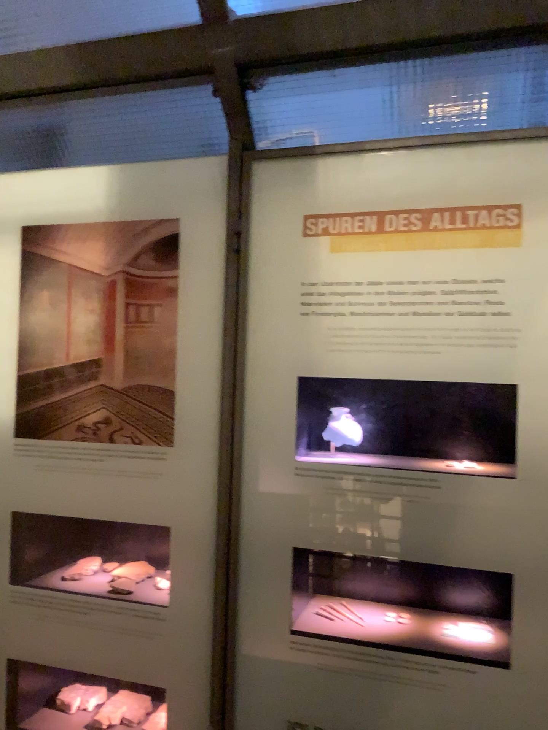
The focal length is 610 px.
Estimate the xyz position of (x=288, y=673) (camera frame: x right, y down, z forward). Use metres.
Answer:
(0.03, 0.55, 1.07)

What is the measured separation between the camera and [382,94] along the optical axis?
3.35 ft

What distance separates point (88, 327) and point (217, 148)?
43 centimetres

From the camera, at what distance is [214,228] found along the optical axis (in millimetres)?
1152

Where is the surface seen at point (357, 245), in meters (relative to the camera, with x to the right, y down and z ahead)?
(0.15, -0.20, 1.06)

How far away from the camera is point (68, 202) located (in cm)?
125

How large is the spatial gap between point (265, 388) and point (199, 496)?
243 mm

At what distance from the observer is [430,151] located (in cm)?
103

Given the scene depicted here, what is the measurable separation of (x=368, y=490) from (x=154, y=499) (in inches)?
16.3

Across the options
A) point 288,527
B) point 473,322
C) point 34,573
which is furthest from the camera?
point 34,573

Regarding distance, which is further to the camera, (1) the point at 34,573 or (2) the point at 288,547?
(1) the point at 34,573

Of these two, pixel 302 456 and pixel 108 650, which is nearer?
pixel 302 456

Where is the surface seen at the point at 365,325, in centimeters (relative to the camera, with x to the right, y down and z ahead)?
(16, -6, 105)

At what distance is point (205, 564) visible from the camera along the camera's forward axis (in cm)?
114

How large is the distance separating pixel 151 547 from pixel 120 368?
458 millimetres

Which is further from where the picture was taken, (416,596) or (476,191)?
(416,596)

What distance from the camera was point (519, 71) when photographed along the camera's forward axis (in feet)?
3.14

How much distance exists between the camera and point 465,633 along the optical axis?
107 cm

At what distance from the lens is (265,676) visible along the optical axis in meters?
1.08

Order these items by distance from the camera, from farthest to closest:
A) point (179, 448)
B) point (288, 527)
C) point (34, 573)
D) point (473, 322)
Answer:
point (34, 573), point (179, 448), point (288, 527), point (473, 322)

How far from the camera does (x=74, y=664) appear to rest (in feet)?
3.97

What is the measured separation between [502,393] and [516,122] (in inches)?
17.6

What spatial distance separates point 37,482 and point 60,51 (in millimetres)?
824
